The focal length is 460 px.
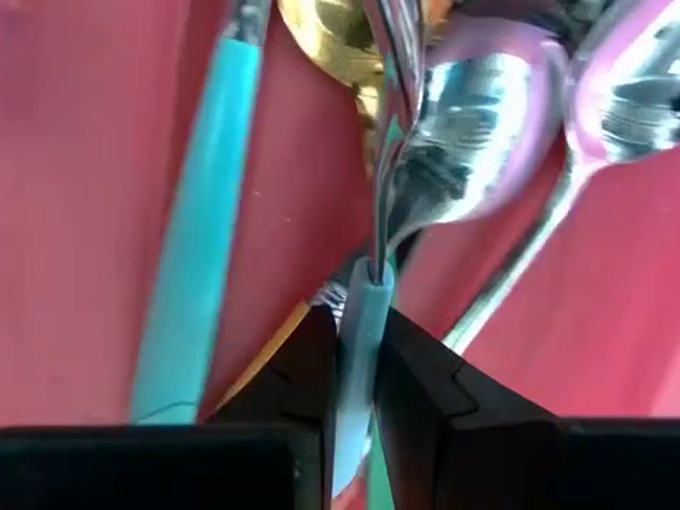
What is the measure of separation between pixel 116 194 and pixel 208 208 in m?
0.030

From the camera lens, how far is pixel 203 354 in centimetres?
12.1

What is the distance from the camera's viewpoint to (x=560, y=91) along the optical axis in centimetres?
11.5

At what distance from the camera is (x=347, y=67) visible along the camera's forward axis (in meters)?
0.110

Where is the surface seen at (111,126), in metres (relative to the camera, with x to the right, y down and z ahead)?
(-0.059, -0.033, 0.115)

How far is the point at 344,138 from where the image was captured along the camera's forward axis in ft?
0.395

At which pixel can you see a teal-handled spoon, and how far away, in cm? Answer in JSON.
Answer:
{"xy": [360, 306], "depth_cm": 9.0}

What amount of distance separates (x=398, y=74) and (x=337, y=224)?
4.2cm

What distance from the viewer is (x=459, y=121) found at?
4.38 inches

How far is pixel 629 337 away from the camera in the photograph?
15.2 centimetres

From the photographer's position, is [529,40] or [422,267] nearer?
[529,40]

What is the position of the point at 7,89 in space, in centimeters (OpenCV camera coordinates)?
(-8.3, -4.1, 11.0)

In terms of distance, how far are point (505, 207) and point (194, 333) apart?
0.091m

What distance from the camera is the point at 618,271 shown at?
14.5 centimetres

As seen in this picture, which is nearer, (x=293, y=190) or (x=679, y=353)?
(x=293, y=190)

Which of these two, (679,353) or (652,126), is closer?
(652,126)

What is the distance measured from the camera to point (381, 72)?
0.108 metres

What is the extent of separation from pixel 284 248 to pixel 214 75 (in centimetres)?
4.7
